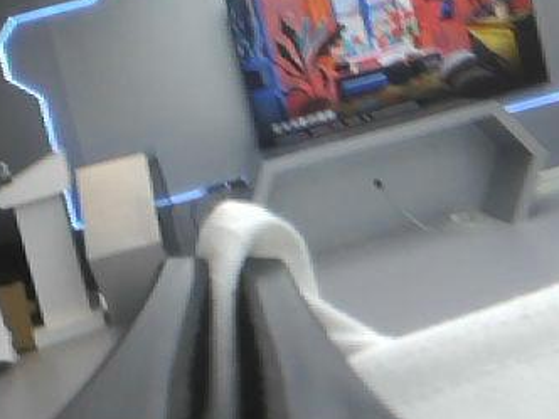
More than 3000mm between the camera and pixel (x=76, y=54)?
Yes.

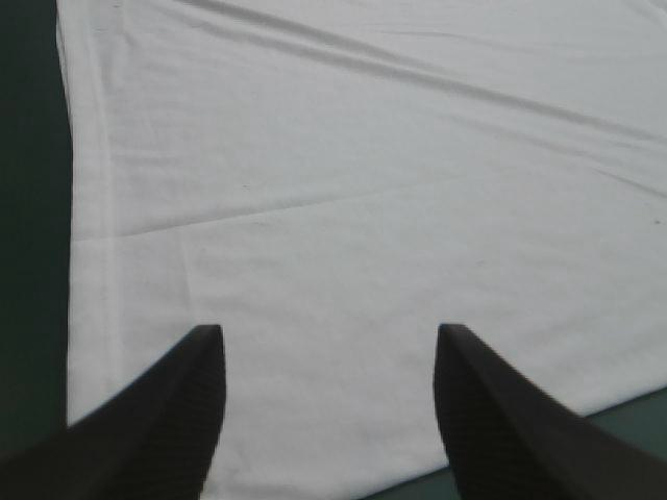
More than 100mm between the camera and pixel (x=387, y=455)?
Yes.

